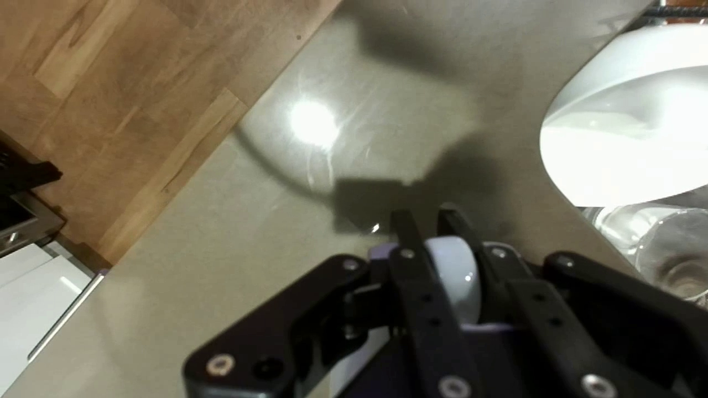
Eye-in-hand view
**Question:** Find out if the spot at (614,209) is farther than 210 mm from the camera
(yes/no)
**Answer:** Yes

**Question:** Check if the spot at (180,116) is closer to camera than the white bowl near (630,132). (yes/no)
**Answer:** No

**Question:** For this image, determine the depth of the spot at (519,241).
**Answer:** 197 mm

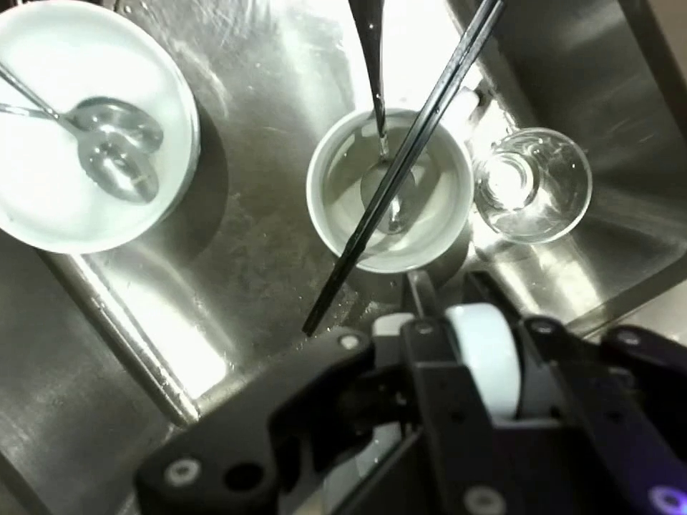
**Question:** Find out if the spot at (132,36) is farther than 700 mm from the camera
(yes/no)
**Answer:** No

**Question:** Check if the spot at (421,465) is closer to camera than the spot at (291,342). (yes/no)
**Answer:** Yes

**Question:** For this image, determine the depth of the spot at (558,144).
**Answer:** 342 mm

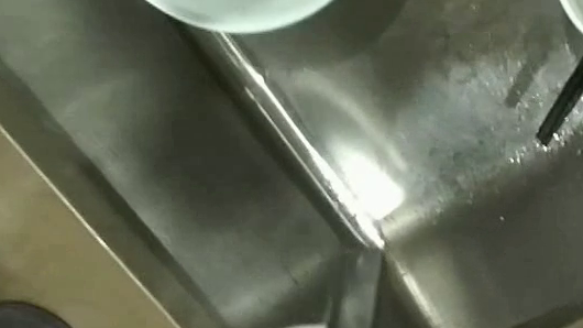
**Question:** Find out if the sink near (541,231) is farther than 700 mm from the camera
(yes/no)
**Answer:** No

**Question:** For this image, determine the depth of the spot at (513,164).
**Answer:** 493 mm

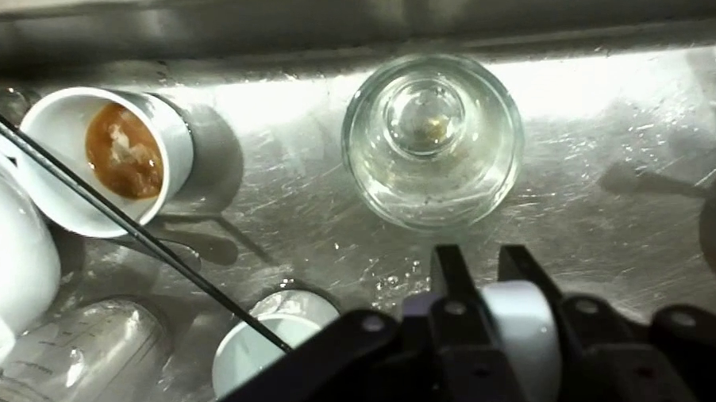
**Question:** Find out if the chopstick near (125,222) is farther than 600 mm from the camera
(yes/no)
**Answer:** No

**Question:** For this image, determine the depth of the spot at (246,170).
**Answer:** 412 mm

